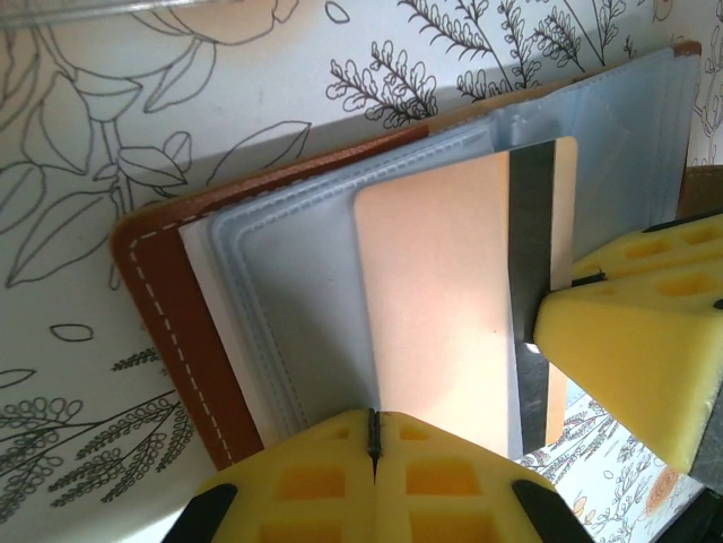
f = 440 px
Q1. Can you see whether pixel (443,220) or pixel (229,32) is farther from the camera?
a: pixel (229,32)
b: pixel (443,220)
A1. b

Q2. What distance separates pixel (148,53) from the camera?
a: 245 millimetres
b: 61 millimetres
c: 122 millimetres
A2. b

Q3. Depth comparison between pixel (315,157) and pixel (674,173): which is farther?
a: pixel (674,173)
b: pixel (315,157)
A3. a

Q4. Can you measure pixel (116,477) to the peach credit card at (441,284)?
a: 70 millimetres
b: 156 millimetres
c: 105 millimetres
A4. a

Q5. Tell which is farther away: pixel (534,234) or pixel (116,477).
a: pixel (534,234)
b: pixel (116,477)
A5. a

